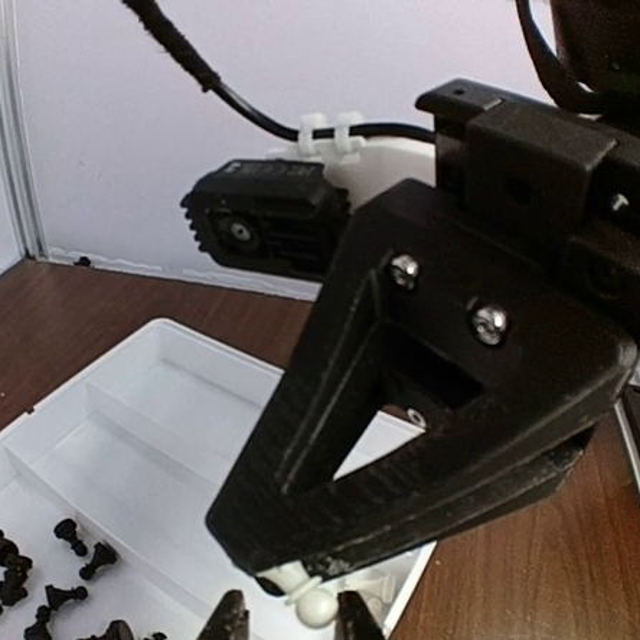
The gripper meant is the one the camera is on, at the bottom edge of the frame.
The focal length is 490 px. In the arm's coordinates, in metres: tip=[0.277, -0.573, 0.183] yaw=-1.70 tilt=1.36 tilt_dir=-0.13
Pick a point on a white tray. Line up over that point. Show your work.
White tray: pixel (129, 450)
Spot straight below the gripper: (293, 611)
Offset right in the image ≈ -0.116 m
Offset up in the image ≈ 0.184 m
Image right, in the arm's axes = (cos(yaw), sin(yaw)) = (cos(-1.70), sin(-1.70)) = (-0.129, -0.992)
Image up, in the arm's axes = (-sin(yaw), cos(yaw)) = (0.992, -0.129)
Move = offset right × image right + offset up × image up = -0.116 × (-0.129, -0.992) + 0.184 × (0.992, -0.129) = (0.197, 0.091) m
Goal = tip + move = (0.277, -0.573) + (0.197, 0.091) = (0.474, -0.482) m
Distance to move = √(0.197² + 0.091²) = 0.217 m
Lined up before moving (within 0.02 m)? 0.217 ≥ 0.02, so no
